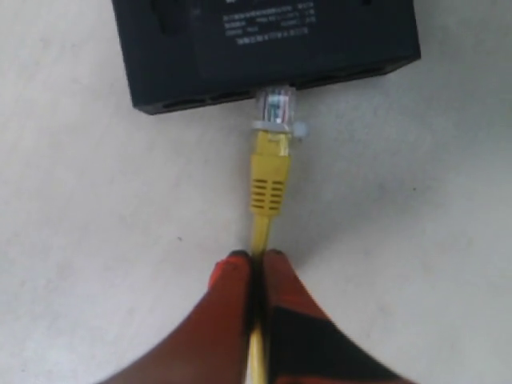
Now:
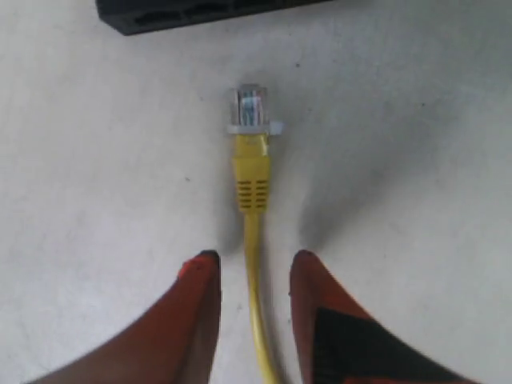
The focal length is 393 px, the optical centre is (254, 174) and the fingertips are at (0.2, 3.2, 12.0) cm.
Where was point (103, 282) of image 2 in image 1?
[78, 337]
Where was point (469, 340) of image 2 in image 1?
out of view
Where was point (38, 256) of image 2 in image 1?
[11, 305]
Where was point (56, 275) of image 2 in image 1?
[27, 327]
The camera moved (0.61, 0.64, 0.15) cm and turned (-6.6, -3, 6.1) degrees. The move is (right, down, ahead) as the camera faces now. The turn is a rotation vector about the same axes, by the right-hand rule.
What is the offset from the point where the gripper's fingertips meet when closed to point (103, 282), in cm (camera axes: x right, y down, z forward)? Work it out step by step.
Same point in image 1: (78, 337)
Lens distortion: small
Corrected for the turn = (78, 337) rotated by (6.6, 3, -6.1) degrees = (123, 299)
Parallax in x = 123 - 103 = 20 px
Pixels from centre = 123 - 254 = -131 px
Depth = (focal length · move right - pixels from centre · move ahead) / parallax = (393 · 0.61 - (-131) · 0.15) / 20 = (239.73 - (-19.65)) / 20 = 259.38 / 20 = 13.0 cm
Right of the camera = (x - centre x) · depth / focal length = (103 - 254) · 13.0 / 393 = -5.0 cm
Down from the camera = (y - centre y) · depth / focal length = (282 - 174) · 13.0 / 393 = 3.6 cm
From the fingertips = (right, down, depth) - fingertips = (-5.0, 3.6, 13.0) - (0.2, 3.2, 12.0) = (-5.2, 0.4, 1.0) cm
If I closed now, would that point be between the fingertips? no
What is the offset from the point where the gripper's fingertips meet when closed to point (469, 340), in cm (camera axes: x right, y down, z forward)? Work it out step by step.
Same point in image 1: out of view, so can't triangulate
Estimated depth ≈ 14.4 cm
Right of the camera = (x - centre x) · depth / focal length = (469 - 254) · 14.4 / 393 = 7.9 cm
Down from the camera = (y - centre y) · depth / focal length = (340 - 174) · 14.4 / 393 = 6.1 cm
From the fingertips = (right, down, depth) - fingertips = (7.9, 6.1, 14.4) - (0.2, 3.2, 12.0) = (7.7, 2.9, 2.4) cm
If I closed now, would that point be between the fingertips? no
